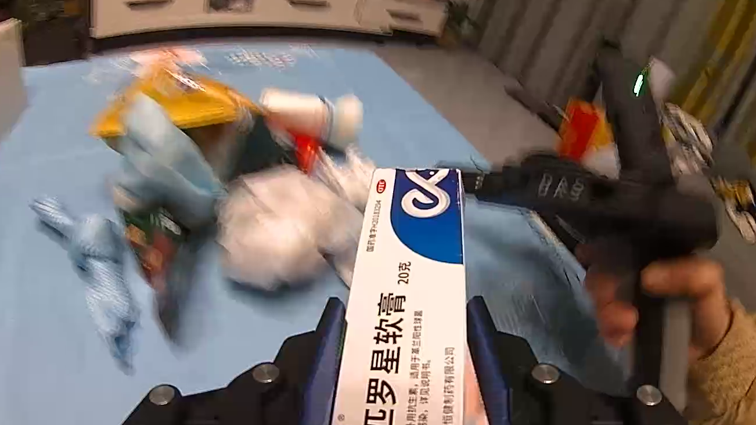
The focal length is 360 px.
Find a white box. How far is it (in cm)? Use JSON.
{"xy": [397, 414], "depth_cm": 8.9}
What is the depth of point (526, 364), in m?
0.08
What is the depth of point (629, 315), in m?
0.16
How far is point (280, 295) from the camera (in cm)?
20.6
